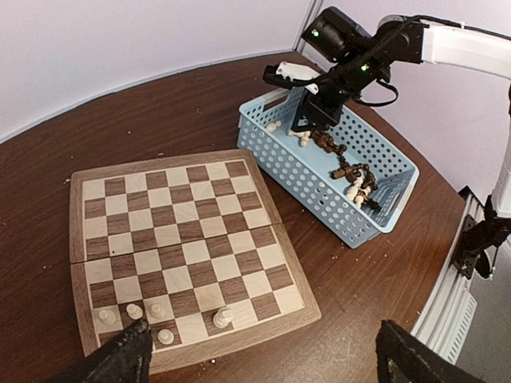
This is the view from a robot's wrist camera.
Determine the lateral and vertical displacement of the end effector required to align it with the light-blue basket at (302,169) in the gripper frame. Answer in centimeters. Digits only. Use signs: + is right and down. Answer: [5.2, 3.3]
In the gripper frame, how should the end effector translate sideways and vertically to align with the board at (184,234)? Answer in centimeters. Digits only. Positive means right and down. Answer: [-10.3, 9.0]
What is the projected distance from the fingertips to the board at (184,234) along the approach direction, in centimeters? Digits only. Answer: 21.6
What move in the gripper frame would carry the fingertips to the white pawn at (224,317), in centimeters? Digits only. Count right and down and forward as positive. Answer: [-4.2, 13.2, 12.3]
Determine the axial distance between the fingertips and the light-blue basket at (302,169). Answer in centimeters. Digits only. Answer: 30.6
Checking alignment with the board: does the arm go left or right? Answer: left
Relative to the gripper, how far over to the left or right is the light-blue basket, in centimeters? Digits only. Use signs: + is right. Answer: 5.2
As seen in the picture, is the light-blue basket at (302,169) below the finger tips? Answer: no
